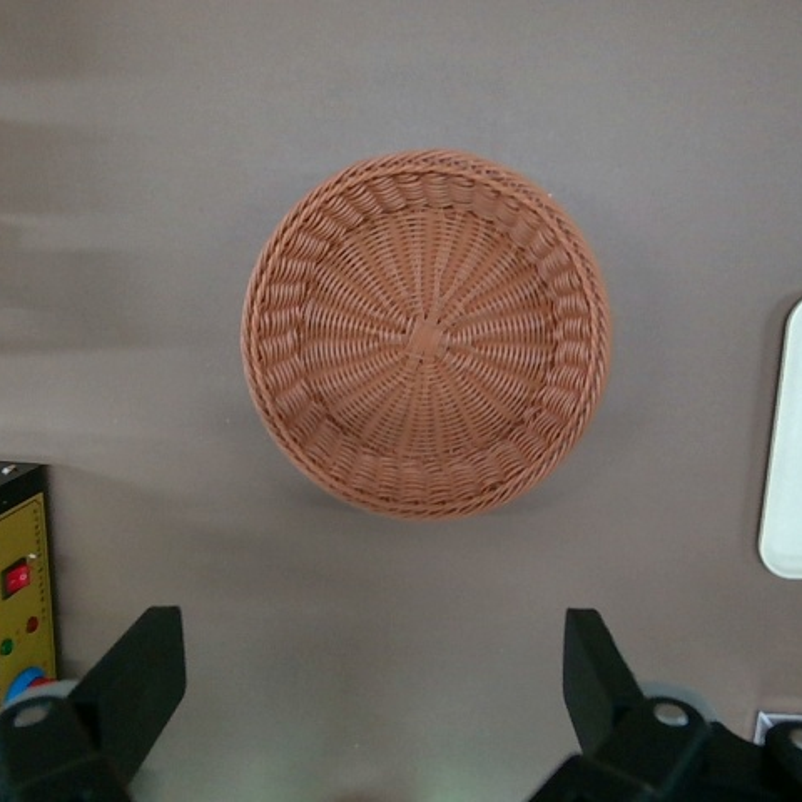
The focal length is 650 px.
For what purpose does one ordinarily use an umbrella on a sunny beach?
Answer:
To provide shade
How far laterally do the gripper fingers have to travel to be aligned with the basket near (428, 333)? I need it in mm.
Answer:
15 mm right.
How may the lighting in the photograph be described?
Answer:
Soft, with faint shadows
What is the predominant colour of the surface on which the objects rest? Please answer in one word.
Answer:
Grey
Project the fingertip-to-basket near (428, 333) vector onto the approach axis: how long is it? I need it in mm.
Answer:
404 mm.
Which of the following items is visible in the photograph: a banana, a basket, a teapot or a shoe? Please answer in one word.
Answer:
Basket
